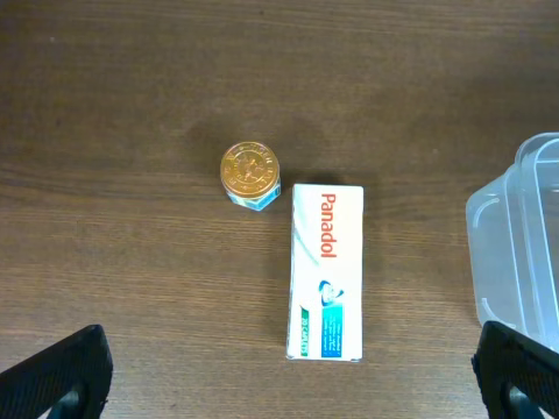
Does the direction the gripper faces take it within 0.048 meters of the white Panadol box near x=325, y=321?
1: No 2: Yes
1: No

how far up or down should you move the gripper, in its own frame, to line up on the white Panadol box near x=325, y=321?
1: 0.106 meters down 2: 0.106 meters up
1: 0.106 meters down

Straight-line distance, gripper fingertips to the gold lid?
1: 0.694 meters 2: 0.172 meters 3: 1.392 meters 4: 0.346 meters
2: 0.172 meters

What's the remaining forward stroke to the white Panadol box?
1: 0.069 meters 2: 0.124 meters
2: 0.124 meters

